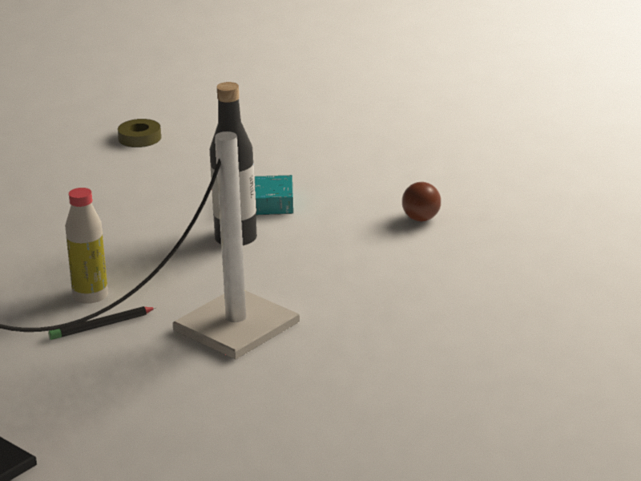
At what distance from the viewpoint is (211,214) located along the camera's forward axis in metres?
2.577

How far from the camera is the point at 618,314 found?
2299mm

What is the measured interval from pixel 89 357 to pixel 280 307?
255 millimetres

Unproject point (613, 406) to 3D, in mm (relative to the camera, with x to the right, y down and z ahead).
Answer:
(348, 198, 2112)

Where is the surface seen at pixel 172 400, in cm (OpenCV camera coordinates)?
(-17.9, 19.3, 214.9)

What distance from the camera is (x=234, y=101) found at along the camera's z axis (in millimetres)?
2404

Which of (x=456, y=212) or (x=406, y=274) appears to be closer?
(x=406, y=274)

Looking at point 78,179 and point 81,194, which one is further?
point 78,179

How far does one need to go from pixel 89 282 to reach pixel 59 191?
345mm

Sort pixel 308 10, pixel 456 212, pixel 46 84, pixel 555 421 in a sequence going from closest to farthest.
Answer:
pixel 555 421 → pixel 456 212 → pixel 46 84 → pixel 308 10

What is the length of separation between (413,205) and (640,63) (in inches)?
28.00

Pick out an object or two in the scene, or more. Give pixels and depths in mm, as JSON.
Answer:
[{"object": "marker", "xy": [100, 322], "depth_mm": 2298}, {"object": "ball", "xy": [421, 201], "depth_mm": 2506}]

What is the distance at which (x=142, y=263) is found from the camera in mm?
2453

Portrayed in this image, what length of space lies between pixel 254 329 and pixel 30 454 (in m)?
0.363

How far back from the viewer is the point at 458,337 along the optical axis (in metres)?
2.259

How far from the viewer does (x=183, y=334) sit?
2283 millimetres

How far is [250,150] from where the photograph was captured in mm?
2439

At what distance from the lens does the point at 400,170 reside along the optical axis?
2.689 m
